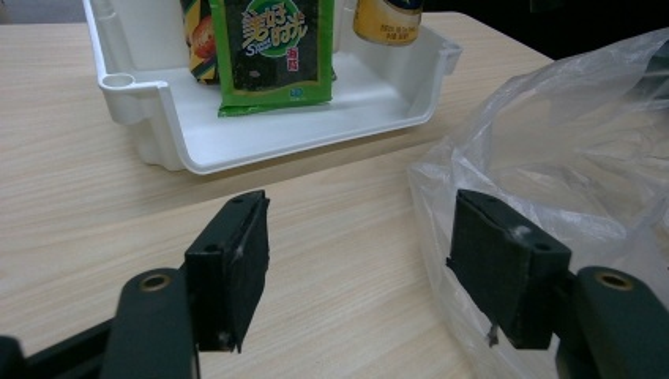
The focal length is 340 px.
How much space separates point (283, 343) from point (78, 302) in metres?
0.112

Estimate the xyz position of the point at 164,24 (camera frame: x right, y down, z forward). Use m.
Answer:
(-0.170, -0.166, 0.341)

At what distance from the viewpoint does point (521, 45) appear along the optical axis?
0.620 metres

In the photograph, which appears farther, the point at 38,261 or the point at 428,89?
the point at 428,89

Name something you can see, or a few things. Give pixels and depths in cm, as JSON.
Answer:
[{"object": "tray", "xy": [149, 131], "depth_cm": 22.8}]

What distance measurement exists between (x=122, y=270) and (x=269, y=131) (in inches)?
6.51

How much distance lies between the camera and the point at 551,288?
0.228 feet

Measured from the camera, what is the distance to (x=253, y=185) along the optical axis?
0.264 meters

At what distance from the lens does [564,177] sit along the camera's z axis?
318 millimetres

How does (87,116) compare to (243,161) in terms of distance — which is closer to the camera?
(243,161)

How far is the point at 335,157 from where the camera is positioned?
305mm

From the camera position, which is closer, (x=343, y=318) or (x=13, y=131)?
(x=343, y=318)

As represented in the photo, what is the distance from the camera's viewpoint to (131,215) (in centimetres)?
22.7

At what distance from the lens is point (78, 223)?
0.710ft

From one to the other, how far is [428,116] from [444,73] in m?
0.040

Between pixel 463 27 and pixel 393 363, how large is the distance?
2.084 feet

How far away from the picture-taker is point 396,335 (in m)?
0.197

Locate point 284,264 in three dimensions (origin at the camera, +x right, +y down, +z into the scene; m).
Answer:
(-0.032, 0.048, 0.219)
